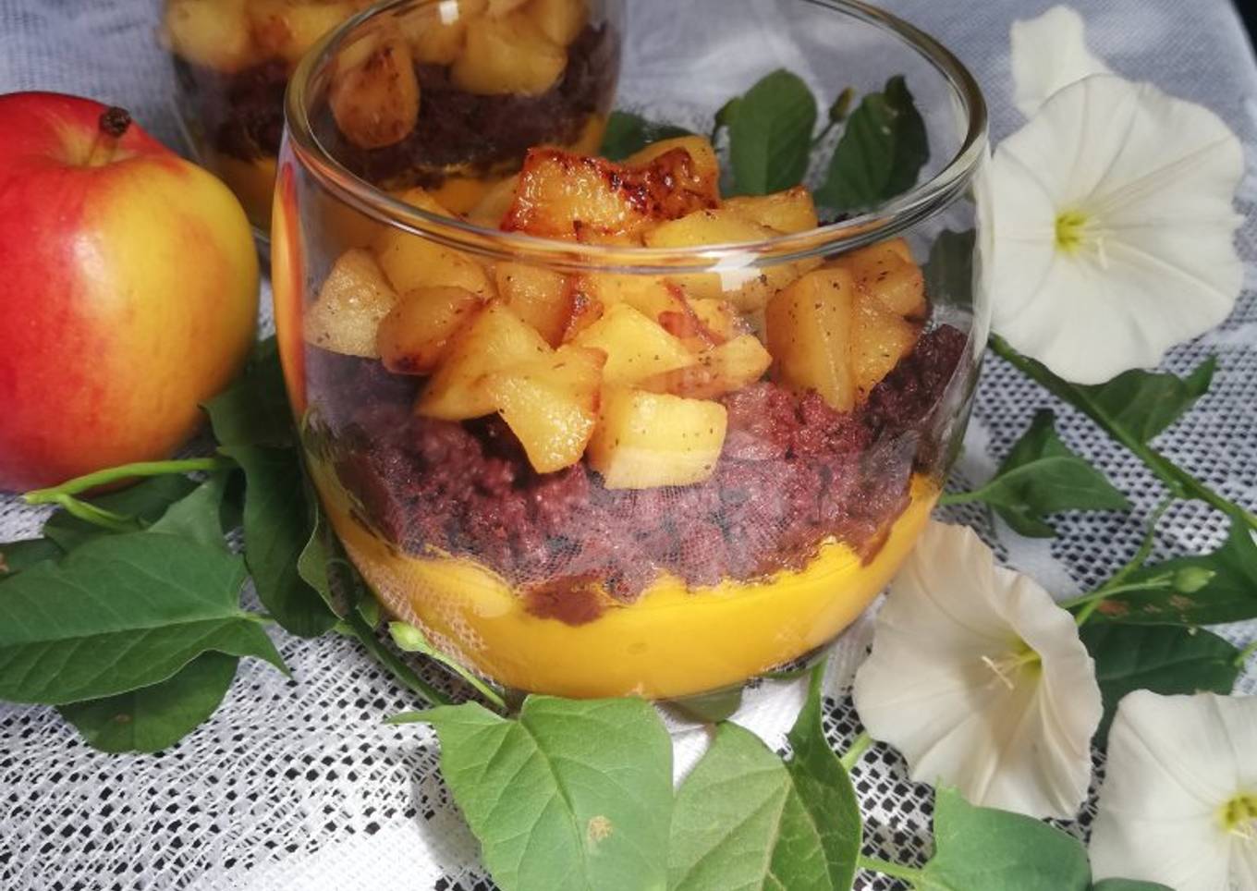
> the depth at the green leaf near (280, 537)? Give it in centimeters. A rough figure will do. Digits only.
31
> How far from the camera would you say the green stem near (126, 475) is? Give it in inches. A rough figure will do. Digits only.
13
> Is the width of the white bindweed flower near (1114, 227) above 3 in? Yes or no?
No.
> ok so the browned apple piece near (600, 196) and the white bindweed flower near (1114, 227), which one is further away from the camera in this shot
white bindweed flower
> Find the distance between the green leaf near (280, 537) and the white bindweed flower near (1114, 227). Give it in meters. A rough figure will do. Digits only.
0.13
